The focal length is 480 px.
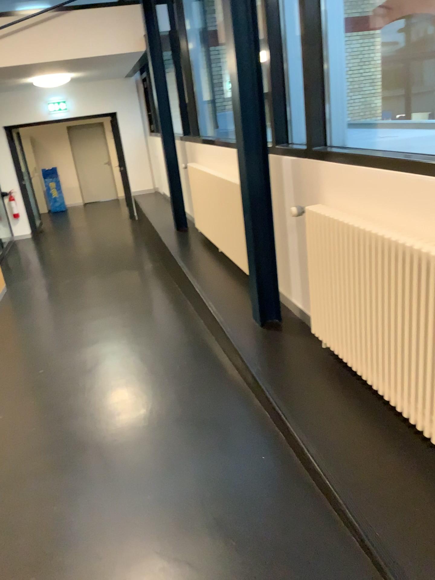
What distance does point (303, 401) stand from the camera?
2379 millimetres

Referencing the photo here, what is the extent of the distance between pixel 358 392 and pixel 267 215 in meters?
1.23

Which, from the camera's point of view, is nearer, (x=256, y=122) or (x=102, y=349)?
(x=256, y=122)

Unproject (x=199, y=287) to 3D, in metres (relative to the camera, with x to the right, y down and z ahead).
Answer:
(-0.15, 0.04, 4.19)

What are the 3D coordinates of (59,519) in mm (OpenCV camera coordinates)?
(-652, 973, 2000)

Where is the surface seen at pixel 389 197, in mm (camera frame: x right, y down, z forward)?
(721, -360, 2012)

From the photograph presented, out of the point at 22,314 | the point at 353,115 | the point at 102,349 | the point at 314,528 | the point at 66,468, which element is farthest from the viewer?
the point at 22,314

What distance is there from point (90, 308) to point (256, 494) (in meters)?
3.27

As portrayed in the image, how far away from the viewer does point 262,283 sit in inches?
124

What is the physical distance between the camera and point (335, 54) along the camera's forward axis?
8.36 ft

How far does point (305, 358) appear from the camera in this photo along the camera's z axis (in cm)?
275

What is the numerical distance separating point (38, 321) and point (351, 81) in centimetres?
352

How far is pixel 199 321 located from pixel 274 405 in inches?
67.9

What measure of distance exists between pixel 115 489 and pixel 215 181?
112 inches

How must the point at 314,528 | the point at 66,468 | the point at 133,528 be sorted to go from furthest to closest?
the point at 66,468
the point at 133,528
the point at 314,528

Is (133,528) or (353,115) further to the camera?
(353,115)

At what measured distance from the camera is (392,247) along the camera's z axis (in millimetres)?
1841

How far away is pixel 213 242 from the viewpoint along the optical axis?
188 inches

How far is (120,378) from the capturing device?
3244 millimetres

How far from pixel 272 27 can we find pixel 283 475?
7.62 ft

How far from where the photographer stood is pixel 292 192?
9.57 feet

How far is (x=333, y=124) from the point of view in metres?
2.69

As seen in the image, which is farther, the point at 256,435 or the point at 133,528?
the point at 256,435
